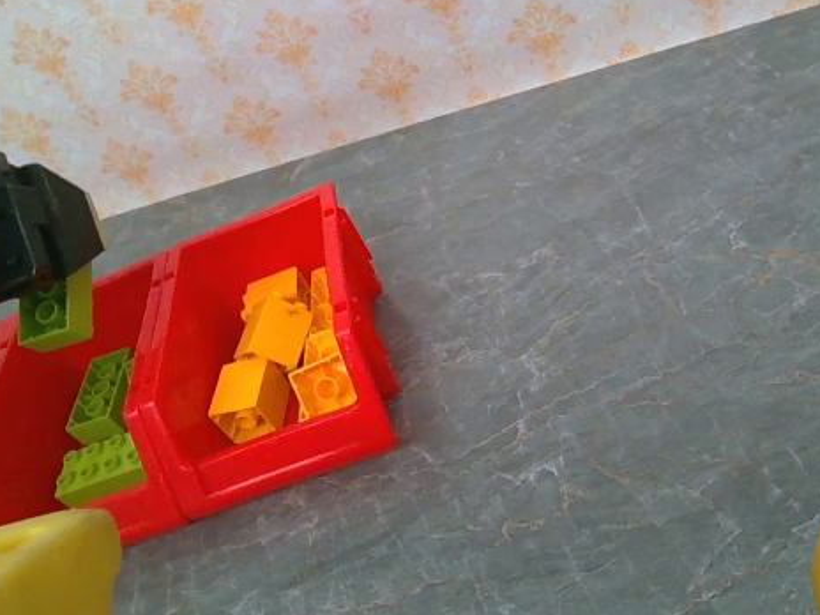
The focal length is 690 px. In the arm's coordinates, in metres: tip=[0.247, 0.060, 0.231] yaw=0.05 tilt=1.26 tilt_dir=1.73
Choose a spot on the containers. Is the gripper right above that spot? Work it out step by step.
Containers: pixel (274, 458)
Where the gripper would land: below the picture
Gap right in the picture ≈ -0.170 m
Gap up in the picture ≈ 0.151 m
Picture right, in the arm's axes = (cos(yaw), sin(yaw)) = (cos(0.05), sin(0.05)) = (0.999, 0.050)
Picture up, in the arm's axes = (-sin(yaw), cos(yaw)) = (-0.050, 0.999)
Move = gap right × picture right + gap up × picture up = -0.170 × (0.999, 0.050) + 0.151 × (-0.050, 0.999) = (-0.177, 0.142) m
Goal = tip + move = (0.247, 0.060) + (-0.177, 0.142) = (0.070, 0.202) m
Length of the move = √((-0.177)² + 0.142²) = 0.227 m
Lined up (within 0.02 m)? 0.227 ≥ 0.02, so no
